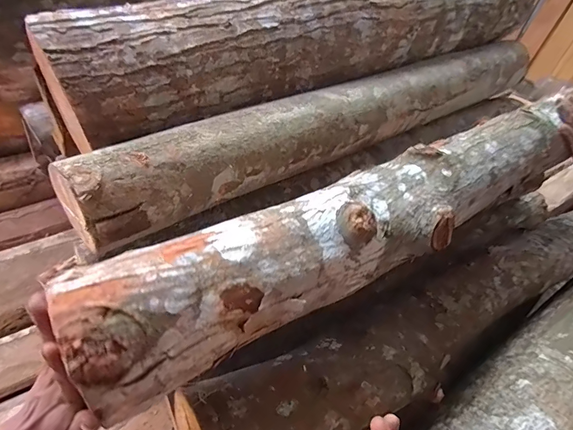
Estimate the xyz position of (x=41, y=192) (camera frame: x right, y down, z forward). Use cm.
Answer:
(-69.6, -6.1, 97.4)

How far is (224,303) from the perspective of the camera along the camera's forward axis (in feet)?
1.165

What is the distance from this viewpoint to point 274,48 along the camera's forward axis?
0.583 metres

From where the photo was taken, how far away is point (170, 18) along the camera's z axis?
0.509 m

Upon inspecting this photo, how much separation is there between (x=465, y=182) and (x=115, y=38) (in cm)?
55.0

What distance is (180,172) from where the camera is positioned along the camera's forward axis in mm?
452

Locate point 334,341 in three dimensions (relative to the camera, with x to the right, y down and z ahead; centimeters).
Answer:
(7.5, 20.6, 57.2)

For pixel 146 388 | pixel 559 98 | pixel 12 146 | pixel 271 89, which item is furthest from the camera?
pixel 12 146

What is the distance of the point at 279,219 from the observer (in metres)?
0.436

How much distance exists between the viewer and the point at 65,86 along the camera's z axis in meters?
0.423

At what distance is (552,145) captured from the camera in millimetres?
759

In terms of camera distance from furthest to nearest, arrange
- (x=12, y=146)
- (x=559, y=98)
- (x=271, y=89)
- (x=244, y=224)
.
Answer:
1. (x=12, y=146)
2. (x=559, y=98)
3. (x=271, y=89)
4. (x=244, y=224)

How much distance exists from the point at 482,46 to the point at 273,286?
868 millimetres

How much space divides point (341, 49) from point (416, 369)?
55.1cm

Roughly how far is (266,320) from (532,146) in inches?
24.66

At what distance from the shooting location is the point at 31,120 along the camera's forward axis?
2.626 feet

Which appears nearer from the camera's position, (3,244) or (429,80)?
(429,80)

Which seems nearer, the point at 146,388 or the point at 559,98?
the point at 146,388

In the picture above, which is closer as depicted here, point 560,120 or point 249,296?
point 249,296

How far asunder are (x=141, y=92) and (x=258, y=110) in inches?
6.68

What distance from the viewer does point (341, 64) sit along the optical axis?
0.677 meters

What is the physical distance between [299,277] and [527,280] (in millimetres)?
617

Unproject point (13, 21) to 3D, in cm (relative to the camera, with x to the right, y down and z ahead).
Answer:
(-39.4, -27.7, 51.3)
